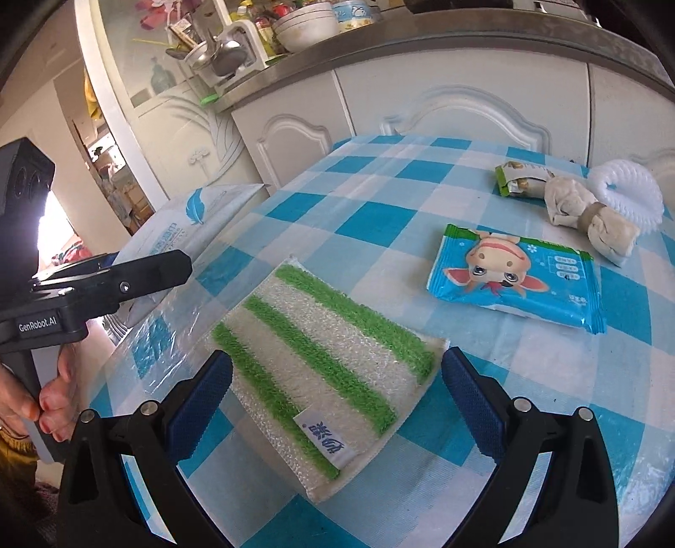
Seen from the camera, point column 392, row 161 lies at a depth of 12.4 in.
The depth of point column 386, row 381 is 4.4 in.
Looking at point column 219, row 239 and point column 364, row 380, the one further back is point column 219, row 239.
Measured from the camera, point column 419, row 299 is 6.3 in away.
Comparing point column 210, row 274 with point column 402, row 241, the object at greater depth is point column 210, row 274.
